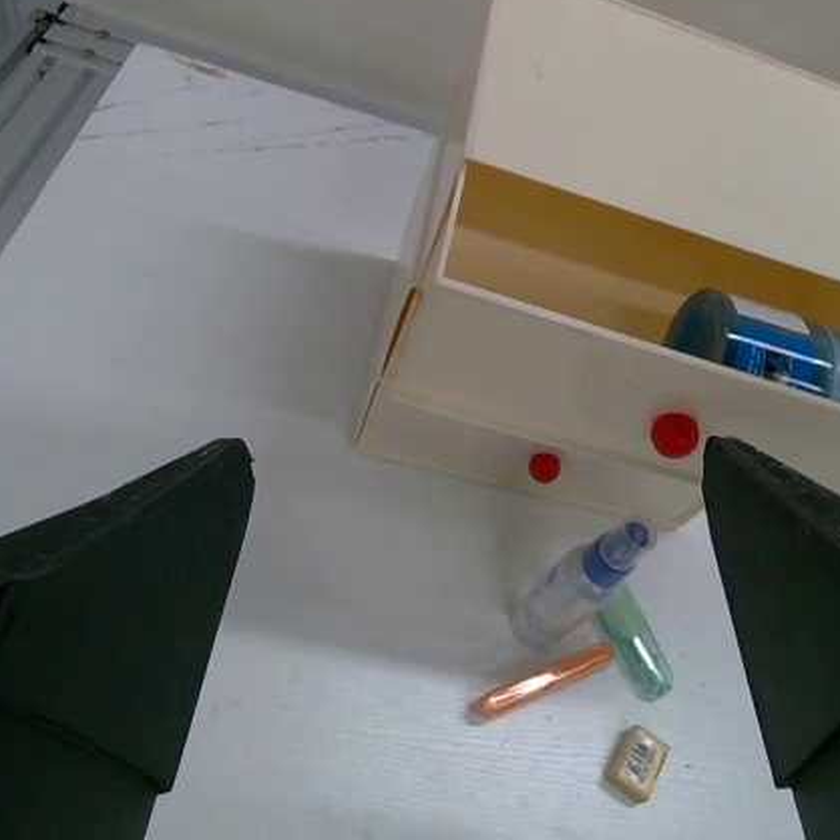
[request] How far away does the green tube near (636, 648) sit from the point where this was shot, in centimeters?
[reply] Around 46.4 cm.
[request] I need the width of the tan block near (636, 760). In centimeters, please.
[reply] Around 2.7 cm.
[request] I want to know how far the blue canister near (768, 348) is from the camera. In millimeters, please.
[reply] Around 315 mm.
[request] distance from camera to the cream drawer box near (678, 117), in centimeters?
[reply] Around 37.3 cm.
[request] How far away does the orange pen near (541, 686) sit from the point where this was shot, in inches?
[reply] Around 16.8 in.
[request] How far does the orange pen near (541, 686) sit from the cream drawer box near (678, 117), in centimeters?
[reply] Around 30.3 cm.
